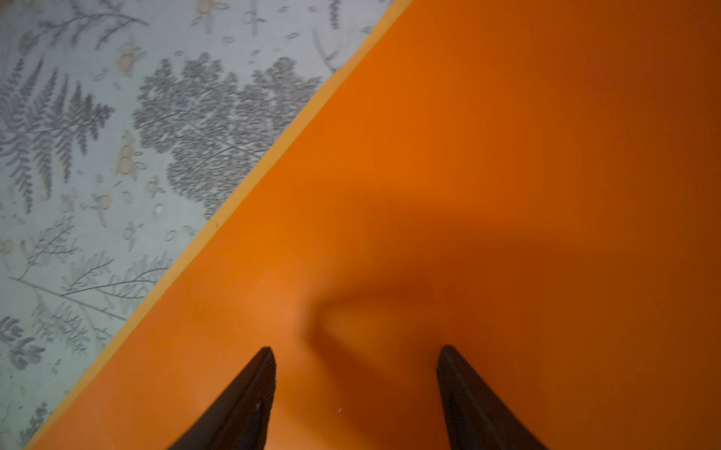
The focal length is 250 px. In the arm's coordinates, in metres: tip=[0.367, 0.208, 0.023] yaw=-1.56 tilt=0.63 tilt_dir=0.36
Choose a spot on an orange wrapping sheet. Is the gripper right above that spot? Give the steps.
Orange wrapping sheet: at (481, 203)
Going straight down, the gripper lands at: (358, 355)
Gap right in the picture ≈ 0.050 m
Gap up in the picture ≈ 0.055 m
Picture right, in the arm's axes = (cos(yaw), sin(yaw)) = (cos(-1.56), sin(-1.56)) = (0.011, -1.000)
Picture up, in the arm's axes = (-sin(yaw), cos(yaw)) = (1.000, 0.011)
Move = gap right * picture right + gap up * picture up = 0.050 * (0.011, -1.000) + 0.055 * (1.000, 0.011) = (0.056, -0.049) m
Target = tip + move = (0.367, 0.208) + (0.056, -0.049) = (0.423, 0.159) m
Length of the move = sqrt(0.056^2 + (-0.049)^2) = 0.074 m
Lined up (within 0.02 m)? 0.074 >= 0.02, so no
